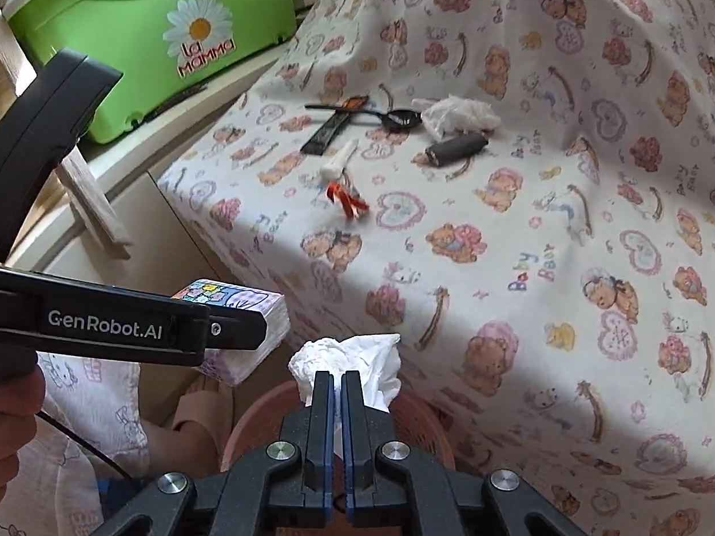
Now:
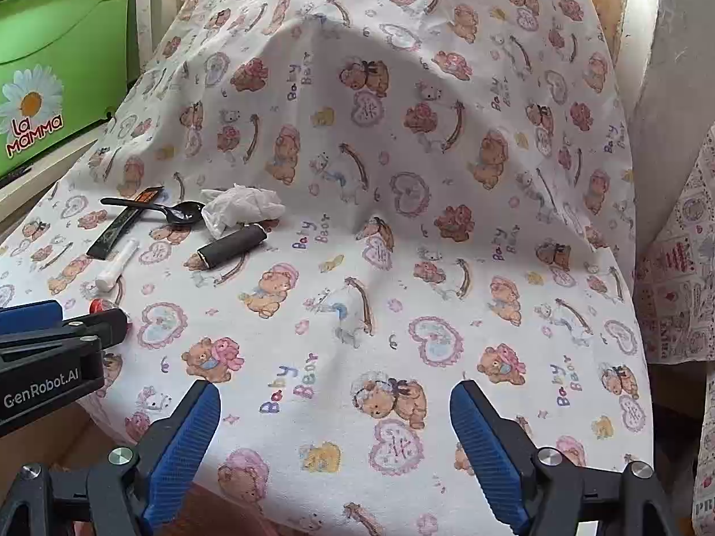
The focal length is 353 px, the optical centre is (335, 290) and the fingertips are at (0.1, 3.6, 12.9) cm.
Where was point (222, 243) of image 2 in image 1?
[448, 145]
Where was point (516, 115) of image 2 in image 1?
[691, 61]
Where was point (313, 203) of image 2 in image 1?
[525, 119]
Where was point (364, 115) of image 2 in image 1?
[566, 42]
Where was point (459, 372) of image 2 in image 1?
[660, 282]
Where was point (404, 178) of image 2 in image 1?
[603, 105]
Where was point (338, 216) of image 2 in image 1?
[549, 133]
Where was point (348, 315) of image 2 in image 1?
[574, 216]
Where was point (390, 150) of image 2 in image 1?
[590, 77]
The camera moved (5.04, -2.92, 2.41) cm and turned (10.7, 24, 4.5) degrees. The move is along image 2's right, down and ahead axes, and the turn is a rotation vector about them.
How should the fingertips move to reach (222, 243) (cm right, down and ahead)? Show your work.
Match in image 1: (448, 145)
Lens distortion: too large to triangulate
Depth by eye ~ 23.7 cm
Right of the camera ~ -7.9 cm
Down from the camera ~ -3.3 cm
Offset = (right, down, depth) - fingertips = (-7.9, -3.3, 23.7) - (0.1, 3.6, 12.9) = (-8.0, -6.9, 10.8) cm
If I closed now, would that point be between the fingertips? no
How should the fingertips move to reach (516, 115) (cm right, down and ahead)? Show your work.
Match in image 1: (691, 61)
Lens distortion: too large to triangulate
Depth by eye ~ 23.6 cm
Right of the camera ~ 14.9 cm
Down from the camera ~ -14.4 cm
Offset = (right, down, depth) - fingertips = (14.9, -14.4, 23.6) - (0.1, 3.6, 12.9) = (14.8, -18.0, 10.7) cm
If I closed now, would that point be between the fingertips? no
